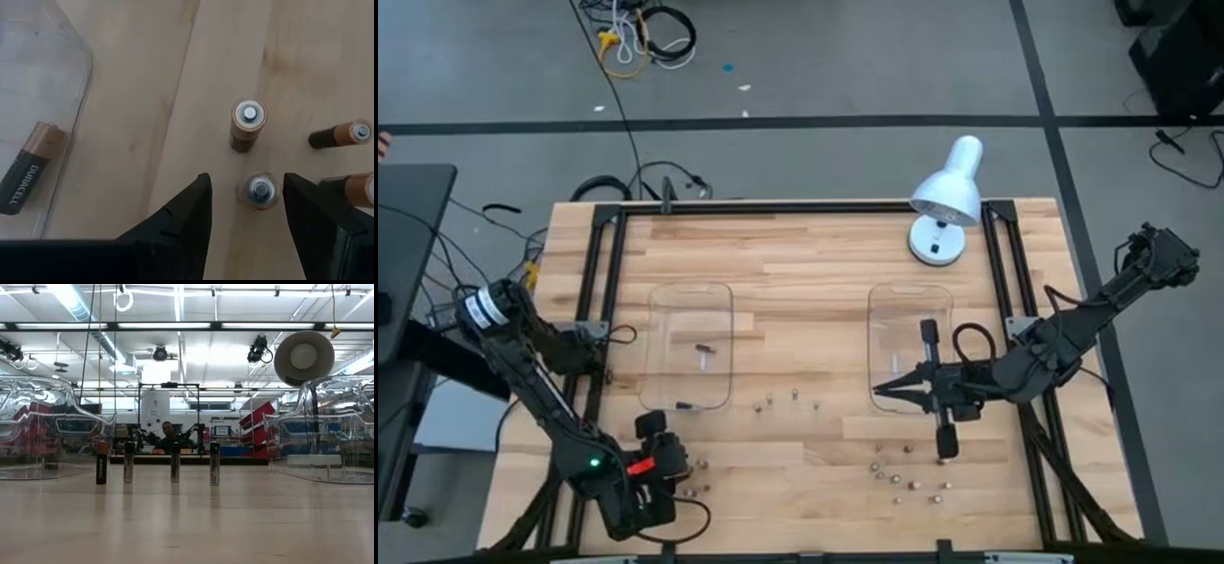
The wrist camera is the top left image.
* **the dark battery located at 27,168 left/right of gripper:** Left.
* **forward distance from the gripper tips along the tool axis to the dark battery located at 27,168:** 0.8 in.
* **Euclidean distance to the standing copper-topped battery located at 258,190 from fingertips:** 0.8 in.
